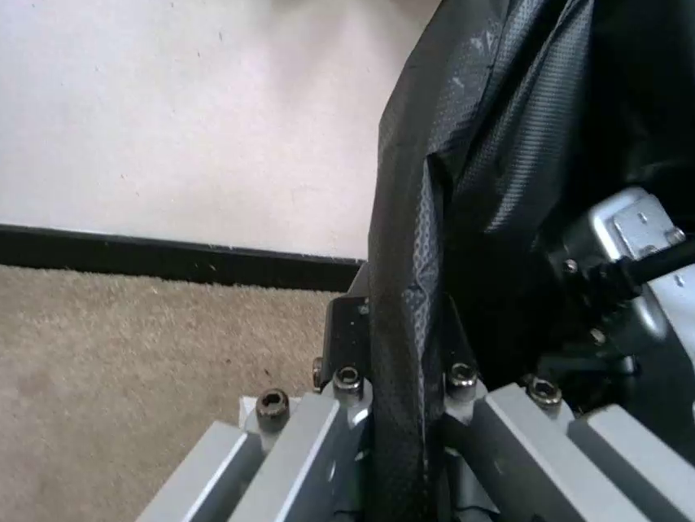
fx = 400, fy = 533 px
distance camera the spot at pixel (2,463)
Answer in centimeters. 42.5 centimeters
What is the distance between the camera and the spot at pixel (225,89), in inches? 18.9 inches
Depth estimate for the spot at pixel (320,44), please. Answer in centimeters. 46.4 centimeters
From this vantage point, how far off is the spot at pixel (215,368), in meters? 0.544 meters
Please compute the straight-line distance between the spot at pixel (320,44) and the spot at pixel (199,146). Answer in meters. 0.184 meters
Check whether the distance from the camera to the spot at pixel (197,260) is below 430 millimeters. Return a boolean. False
